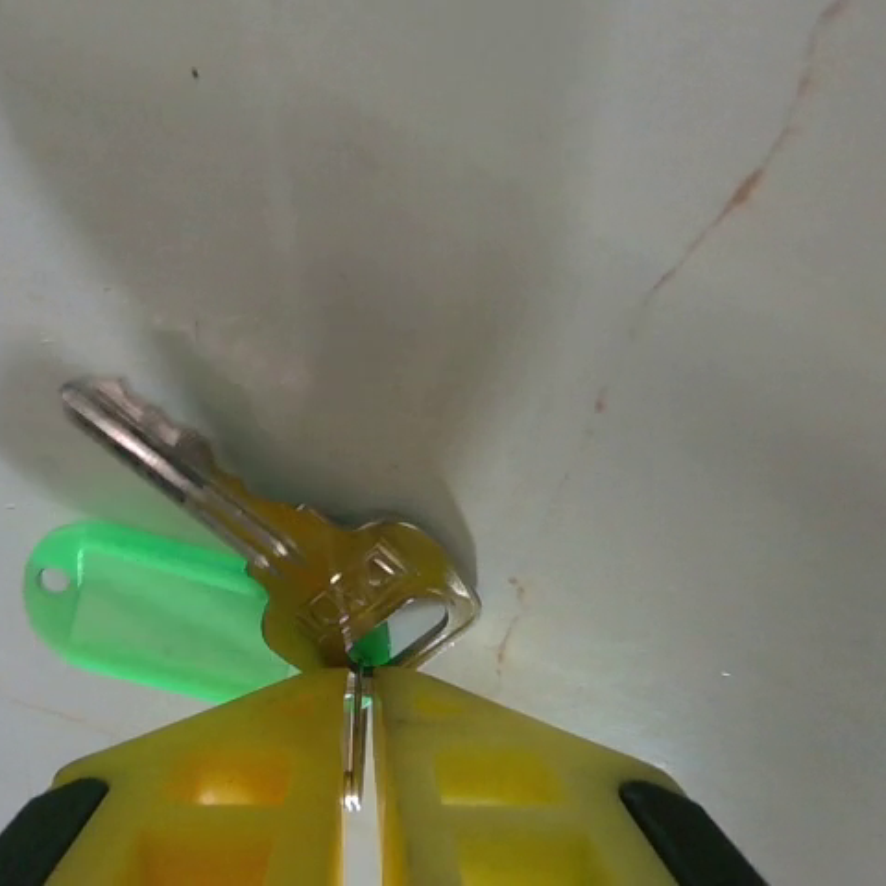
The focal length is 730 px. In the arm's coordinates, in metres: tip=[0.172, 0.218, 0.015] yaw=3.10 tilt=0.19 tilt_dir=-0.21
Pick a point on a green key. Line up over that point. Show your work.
Green key: pixel (349, 591)
Where the gripper would land: (369, 682)
Error right in the picture ≈ -0.002 m
Error up in the picture ≈ 0.018 m
Picture right, in the arm's axes = (cos(yaw), sin(yaw)) = (cos(3.10), sin(3.10)) = (-0.999, 0.042)
Picture up, in the arm's axes = (-sin(yaw), cos(yaw)) = (-0.042, -0.999)
Move = error right * picture right + error up * picture up = -0.002 * (-0.999, 0.042) + 0.018 * (-0.042, -0.999) = (0.001, -0.018) m
Target = tip + move = (0.172, 0.218) + (0.001, -0.018) = (0.173, 0.200) m
Distance to move = sqrt(0.001^2 + (-0.018)^2) = 0.018 m
Lined up to begin with (within 0.02 m)? 0.018 < 0.02, so yes
